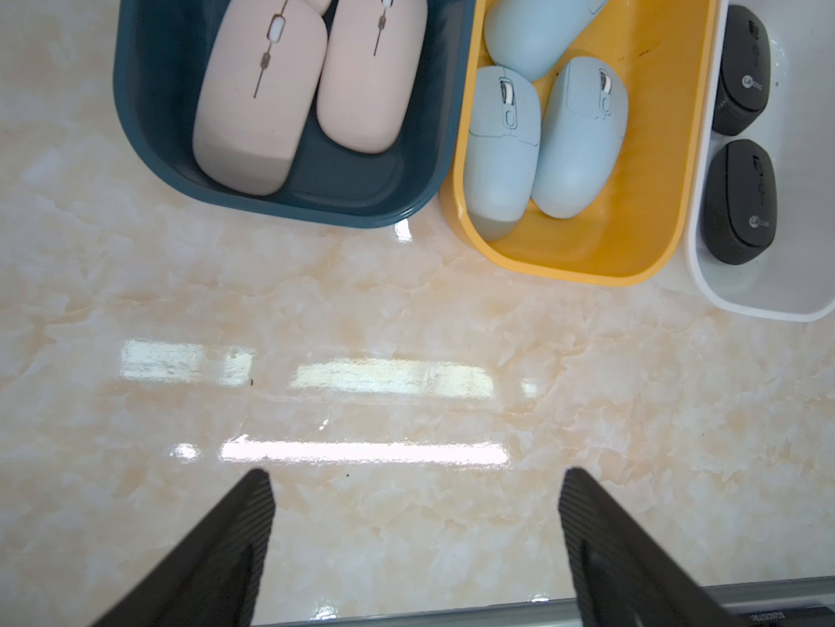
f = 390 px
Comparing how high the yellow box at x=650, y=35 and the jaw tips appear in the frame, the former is higher.
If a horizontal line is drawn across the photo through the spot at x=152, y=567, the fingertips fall above it.
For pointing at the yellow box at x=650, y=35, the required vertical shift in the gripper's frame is up.
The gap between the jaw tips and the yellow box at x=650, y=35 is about 343 mm.
